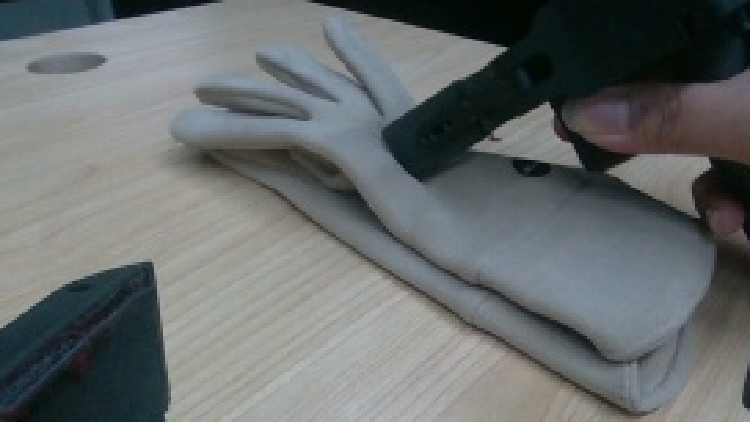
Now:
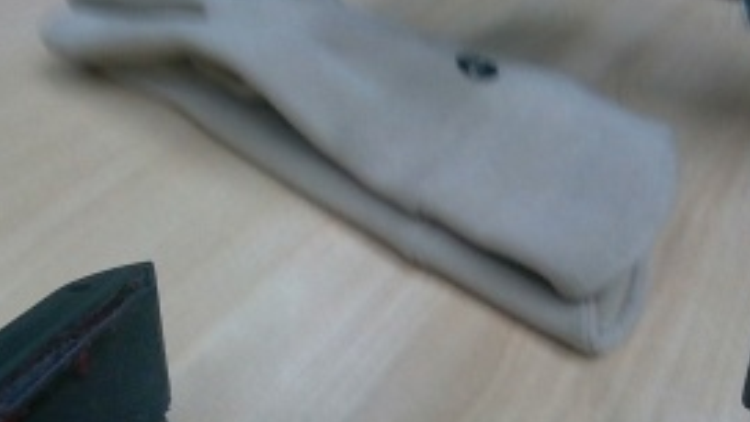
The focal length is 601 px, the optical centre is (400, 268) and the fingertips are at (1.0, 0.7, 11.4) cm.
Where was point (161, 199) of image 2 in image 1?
[256, 263]
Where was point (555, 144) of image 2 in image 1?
[602, 229]
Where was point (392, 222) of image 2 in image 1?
[454, 289]
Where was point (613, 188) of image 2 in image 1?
[656, 266]
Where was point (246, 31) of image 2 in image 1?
[340, 129]
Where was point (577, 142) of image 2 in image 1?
[620, 228]
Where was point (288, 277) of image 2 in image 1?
[360, 330]
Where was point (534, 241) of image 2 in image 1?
[579, 307]
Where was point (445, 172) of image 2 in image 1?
[501, 249]
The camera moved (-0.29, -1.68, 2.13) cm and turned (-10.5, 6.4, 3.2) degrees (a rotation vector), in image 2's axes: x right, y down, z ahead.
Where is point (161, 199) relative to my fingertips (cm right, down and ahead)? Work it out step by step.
Match in image 1: (256, 263)
Lens distortion: small
Without the rotation = (256, 263) rotated by (10.5, -6.4, -3.2) degrees = (176, 160)
Parallax in y = 160 - 199 = -39 px
Pixels from centre = 160 - 268 = -108 px
Depth = (focal length * move down - pixels from centre * move ahead) / parallax = (601 * (-1.68) - (-108) * 2.13) / (-39) = (-1009.68 - (-230.04)) / (-39) = -779.64 / (-39) = 20.0 cm
Right of the camera = (x - centre x) * depth / focal length = (161 - 400) * 20.0 / 601 = -8.0 cm
Down from the camera = (y - centre y) * depth / focal length = (199 - 268) * 20.0 / 601 = -2.3 cm
From the fingertips = (right, down, depth) - fingertips = (-8.0, -2.3, 20.0) - (1.0, 0.7, 11.4) = (-9.0, -3.0, 8.6) cm
Would closing now pinch that exact spot? no
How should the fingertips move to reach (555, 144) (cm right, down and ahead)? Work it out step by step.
Match in image 1: (602, 229)
Lens distortion: small
Without the rotation = (602, 229) rotated by (10.5, -6.4, -3.2) degrees = (529, 109)
Parallax in y = 109 - 144 = -35 px
Pixels from centre = 109 - 268 = -159 px
Depth = (focal length * move down - pixels from centre * move ahead) / parallax = (601 * (-1.68) - (-159) * 2.13) / (-35) = (-1009.68 - (-338.67)) / (-35) = -671.01 / (-35) = 19.2 cm
Right of the camera = (x - centre x) * depth / focal length = (555 - 400) * 19.2 / 601 = 5.0 cm
Down from the camera = (y - centre y) * depth / focal length = (144 - 268) * 19.2 / 601 = -4.0 cm
From the fingertips = (right, down, depth) - fingertips = (5.0, -4.0, 19.2) - (1.0, 0.7, 11.4) = (4.0, -4.7, 7.8) cm
Would closing now pinch that exact spot? no
